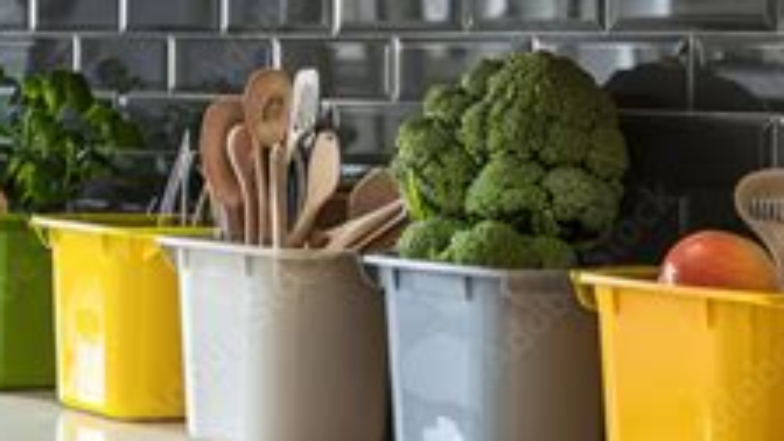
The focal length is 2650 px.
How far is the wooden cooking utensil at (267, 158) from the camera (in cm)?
275.6
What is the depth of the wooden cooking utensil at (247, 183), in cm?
273.4
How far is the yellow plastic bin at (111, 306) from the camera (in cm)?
287.3
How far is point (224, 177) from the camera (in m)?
2.77
